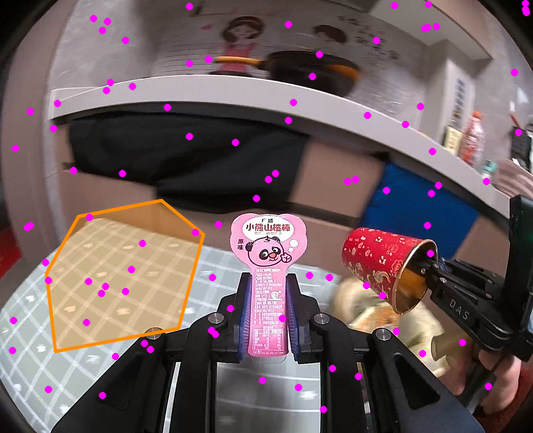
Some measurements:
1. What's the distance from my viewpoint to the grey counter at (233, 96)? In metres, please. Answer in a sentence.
Seen from the camera, the grey counter at (233, 96) lies at a depth of 0.285m.
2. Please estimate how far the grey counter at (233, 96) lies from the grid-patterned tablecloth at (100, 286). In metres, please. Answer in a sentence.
The vector from the grey counter at (233, 96) to the grid-patterned tablecloth at (100, 286) has a length of 0.391m.
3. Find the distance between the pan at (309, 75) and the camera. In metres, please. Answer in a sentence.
The distance from the camera to the pan at (309, 75) is 0.439m.
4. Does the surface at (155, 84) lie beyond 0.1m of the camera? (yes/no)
Yes
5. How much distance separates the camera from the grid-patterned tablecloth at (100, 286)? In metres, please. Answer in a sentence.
From the viewpoint of this photo, the grid-patterned tablecloth at (100, 286) is 0.252m away.
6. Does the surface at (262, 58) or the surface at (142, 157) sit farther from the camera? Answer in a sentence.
Of the surface at (262, 58) and the surface at (142, 157), the one sitting further away is the surface at (262, 58).
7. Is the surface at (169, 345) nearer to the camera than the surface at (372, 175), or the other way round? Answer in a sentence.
Measured from the camera, the closer of the surface at (372, 175) and the surface at (169, 345) is the surface at (169, 345).
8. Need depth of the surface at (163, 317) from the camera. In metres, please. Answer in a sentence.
The distance between the camera and the surface at (163, 317) comes out to 0.252m.
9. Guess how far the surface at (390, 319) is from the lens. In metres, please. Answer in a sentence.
Measured from the camera, the surface at (390, 319) is 0.334m away.
